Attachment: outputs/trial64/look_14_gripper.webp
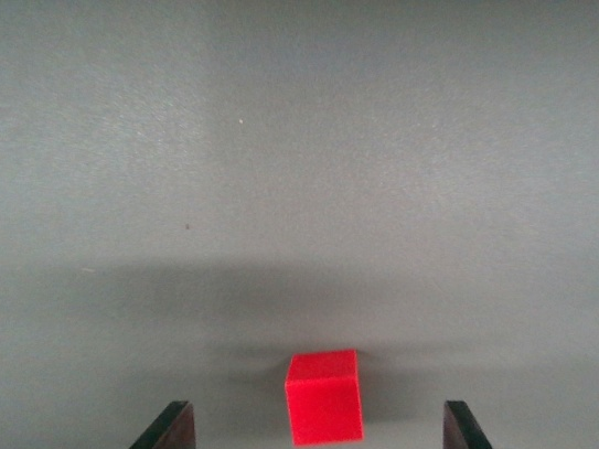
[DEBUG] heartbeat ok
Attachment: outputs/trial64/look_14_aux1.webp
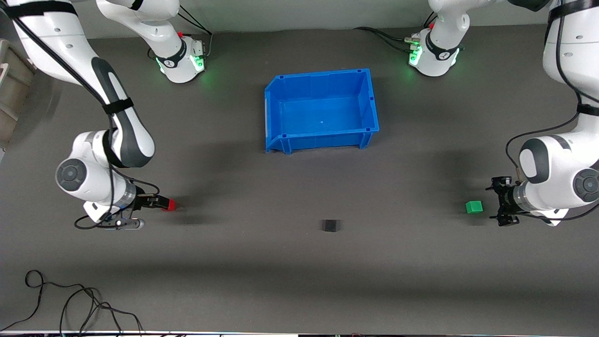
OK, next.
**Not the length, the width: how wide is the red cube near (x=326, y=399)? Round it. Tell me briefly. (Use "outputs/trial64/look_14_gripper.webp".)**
I'd put it at 4 centimeters.

